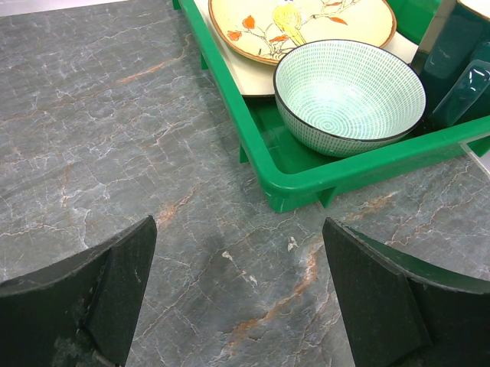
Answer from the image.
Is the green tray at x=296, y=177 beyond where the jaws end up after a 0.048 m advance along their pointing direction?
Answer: Nope
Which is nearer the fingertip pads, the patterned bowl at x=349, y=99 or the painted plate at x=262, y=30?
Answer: patterned bowl
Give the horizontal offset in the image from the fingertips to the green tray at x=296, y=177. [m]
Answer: 0.033 right
